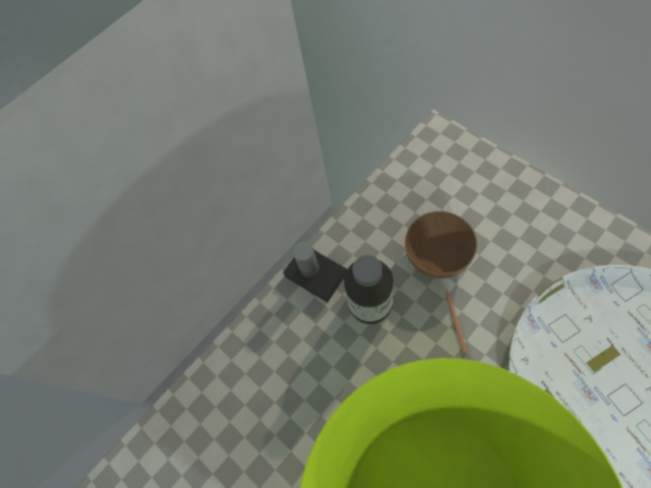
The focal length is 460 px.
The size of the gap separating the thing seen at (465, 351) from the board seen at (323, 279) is 12 cm.
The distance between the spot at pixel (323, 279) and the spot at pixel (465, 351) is 19 cm.
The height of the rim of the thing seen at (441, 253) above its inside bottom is 4 cm.
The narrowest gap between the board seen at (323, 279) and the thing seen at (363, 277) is 2 cm.
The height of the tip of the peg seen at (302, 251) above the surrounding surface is 5 cm.
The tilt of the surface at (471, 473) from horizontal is 0°.
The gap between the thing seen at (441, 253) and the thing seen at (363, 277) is 4 cm.
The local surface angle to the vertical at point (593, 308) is 90°.
